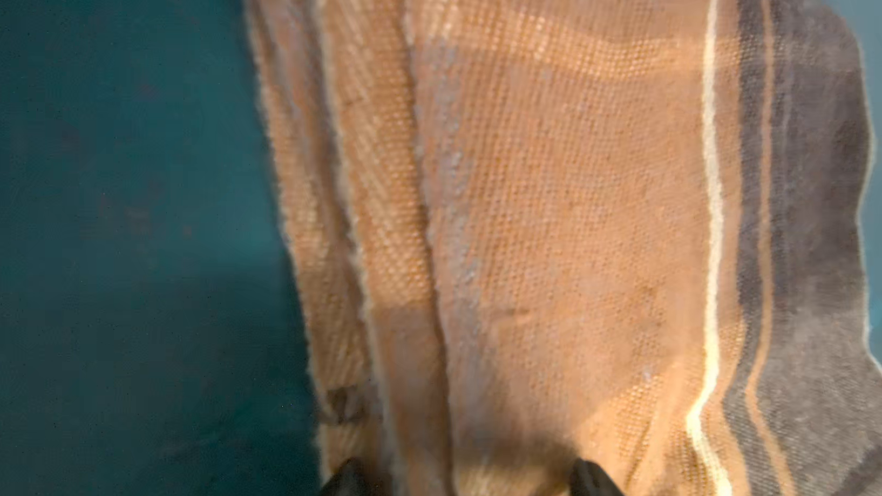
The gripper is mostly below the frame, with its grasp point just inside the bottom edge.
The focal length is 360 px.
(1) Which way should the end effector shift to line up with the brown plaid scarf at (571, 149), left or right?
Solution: right
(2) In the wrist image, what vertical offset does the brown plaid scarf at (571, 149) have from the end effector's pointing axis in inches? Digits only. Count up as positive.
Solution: +3.0
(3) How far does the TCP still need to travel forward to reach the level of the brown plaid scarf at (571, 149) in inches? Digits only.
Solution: 1.1
